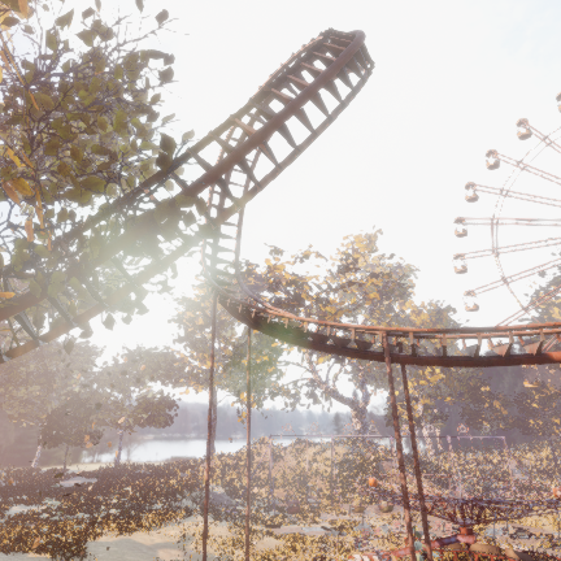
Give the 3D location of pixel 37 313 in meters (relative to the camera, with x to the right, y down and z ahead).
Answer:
(-6.99, 0.90, 11.45)

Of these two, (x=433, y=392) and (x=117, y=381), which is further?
(x=433, y=392)

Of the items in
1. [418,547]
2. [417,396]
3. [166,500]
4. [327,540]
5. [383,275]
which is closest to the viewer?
[418,547]

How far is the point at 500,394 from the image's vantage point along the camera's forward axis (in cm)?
7900

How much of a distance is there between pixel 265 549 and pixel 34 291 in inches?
855

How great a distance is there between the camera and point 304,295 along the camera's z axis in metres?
48.1

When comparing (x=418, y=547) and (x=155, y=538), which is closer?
(x=418, y=547)

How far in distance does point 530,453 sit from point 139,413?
65.4 metres

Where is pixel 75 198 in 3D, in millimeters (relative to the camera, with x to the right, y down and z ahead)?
(-4926, -2004, 9412)

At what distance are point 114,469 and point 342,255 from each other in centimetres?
4654

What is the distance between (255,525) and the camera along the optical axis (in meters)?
33.6

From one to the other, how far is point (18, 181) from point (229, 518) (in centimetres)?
3422

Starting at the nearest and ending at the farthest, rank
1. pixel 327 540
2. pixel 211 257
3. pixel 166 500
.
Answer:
pixel 211 257, pixel 327 540, pixel 166 500

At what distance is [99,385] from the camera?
2824 inches

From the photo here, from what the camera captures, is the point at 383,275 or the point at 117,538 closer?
the point at 117,538

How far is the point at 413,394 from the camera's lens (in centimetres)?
8298

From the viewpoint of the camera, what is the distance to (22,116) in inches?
343

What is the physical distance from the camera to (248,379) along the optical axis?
20007 millimetres

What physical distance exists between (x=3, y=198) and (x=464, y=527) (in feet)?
76.9

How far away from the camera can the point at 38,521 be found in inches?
1101

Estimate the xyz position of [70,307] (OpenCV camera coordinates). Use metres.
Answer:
(-4.98, 0.59, 9.51)

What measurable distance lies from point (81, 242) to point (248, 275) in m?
36.2

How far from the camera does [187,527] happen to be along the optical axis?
27021mm
